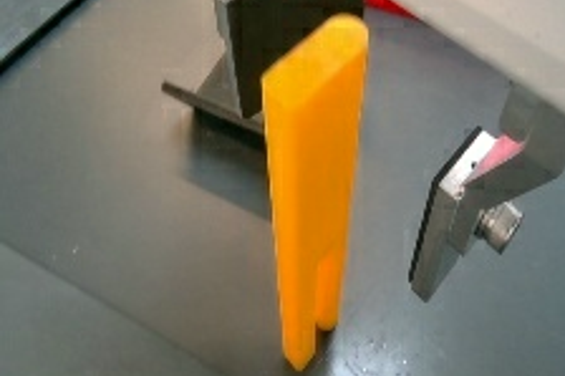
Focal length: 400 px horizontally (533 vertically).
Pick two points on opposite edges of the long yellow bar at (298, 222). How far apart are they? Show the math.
Actual span: about 13.6 cm
Opposite edges: (285, 350), (319, 29)
Apparent span = sqrt((319 - 285)^2 + (350 - 29)^2) = 323 px
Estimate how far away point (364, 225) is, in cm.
28.2
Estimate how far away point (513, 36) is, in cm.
6.8
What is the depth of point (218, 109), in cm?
27.9
